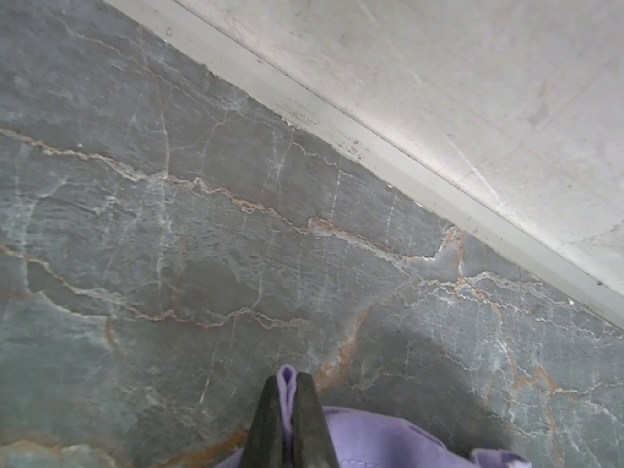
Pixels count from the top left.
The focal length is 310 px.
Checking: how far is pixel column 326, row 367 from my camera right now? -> 10.7cm
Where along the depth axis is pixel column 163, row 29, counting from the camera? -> 10.1cm
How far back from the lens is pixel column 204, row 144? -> 10.1cm
